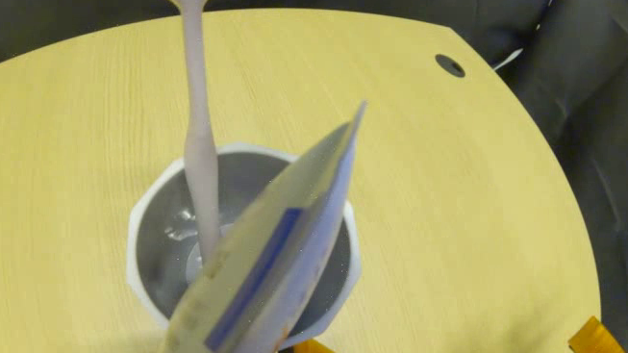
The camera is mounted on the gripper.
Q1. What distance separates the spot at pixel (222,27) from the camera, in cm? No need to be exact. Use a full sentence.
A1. The distance from the camera to the spot at pixel (222,27) comes out to 36 cm.

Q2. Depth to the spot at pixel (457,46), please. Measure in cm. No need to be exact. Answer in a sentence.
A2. The camera is separated from the spot at pixel (457,46) by 54 cm.

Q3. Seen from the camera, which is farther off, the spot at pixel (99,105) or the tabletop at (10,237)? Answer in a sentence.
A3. Of the spot at pixel (99,105) and the tabletop at (10,237), the more distant from the viewpoint is the spot at pixel (99,105).

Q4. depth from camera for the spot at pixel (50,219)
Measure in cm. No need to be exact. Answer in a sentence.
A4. In this image, the depth of the spot at pixel (50,219) is roughly 19 cm.

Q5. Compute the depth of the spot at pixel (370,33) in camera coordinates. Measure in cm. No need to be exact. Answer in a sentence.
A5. The spot at pixel (370,33) appears at a camera distance of 45 cm.

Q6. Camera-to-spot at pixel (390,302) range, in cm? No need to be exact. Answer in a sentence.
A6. Relative to the camera, the spot at pixel (390,302) sits at a depth of 24 cm.

